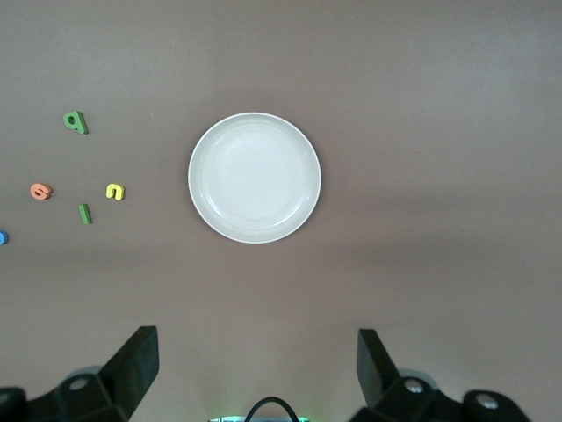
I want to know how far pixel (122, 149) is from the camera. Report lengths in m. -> about 0.517 m
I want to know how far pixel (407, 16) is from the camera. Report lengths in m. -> about 0.474 m
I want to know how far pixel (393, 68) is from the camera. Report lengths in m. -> about 0.492 m
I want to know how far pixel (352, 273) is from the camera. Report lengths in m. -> about 0.577 m
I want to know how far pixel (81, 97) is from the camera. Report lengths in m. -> about 0.494 m
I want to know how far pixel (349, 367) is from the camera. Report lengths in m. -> about 0.627 m
